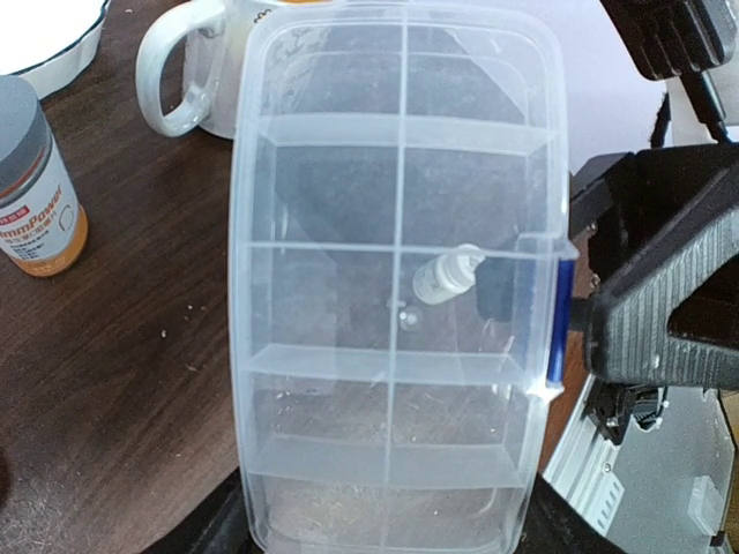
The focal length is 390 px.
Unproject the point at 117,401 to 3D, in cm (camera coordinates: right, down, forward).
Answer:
(-14.1, 6.0, 17.1)

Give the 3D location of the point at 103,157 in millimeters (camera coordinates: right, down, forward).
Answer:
(-181, -86, 201)

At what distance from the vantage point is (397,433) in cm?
7.3

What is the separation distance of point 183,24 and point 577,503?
445 millimetres

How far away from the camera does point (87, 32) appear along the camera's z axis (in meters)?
0.171

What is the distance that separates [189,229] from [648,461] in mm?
515

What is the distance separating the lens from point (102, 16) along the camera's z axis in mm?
178

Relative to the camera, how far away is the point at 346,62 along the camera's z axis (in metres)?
0.066

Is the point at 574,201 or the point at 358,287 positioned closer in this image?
the point at 358,287

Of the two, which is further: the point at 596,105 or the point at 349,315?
the point at 596,105

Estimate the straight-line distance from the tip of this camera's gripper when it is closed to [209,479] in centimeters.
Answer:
13.8

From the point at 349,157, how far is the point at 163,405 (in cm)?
18.1

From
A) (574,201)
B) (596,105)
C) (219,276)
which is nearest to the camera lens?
(574,201)

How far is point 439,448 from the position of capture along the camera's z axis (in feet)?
0.239

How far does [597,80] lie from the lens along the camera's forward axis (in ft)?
1.231

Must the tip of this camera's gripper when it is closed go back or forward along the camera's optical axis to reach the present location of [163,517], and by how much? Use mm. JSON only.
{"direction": "forward", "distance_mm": 69}

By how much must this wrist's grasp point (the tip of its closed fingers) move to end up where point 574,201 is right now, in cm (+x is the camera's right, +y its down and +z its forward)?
(5.7, -7.9, 1.0)

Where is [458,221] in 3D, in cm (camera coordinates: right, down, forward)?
(1.4, -1.2, 6.9)

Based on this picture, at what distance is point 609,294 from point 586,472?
33.4 centimetres

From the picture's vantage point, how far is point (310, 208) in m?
0.072

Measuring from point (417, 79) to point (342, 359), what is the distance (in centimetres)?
5.5

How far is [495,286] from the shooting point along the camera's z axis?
0.070 metres

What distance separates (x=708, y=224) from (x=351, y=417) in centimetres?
8.0

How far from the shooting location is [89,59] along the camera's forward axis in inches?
7.85

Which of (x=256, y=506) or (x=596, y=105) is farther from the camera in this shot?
(x=596, y=105)

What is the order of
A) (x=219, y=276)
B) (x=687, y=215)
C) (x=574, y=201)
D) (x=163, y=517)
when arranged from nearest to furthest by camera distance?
1. (x=687, y=215)
2. (x=574, y=201)
3. (x=163, y=517)
4. (x=219, y=276)

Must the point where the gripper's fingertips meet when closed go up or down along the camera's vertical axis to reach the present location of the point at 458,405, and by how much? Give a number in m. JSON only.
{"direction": "up", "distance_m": 0.030}
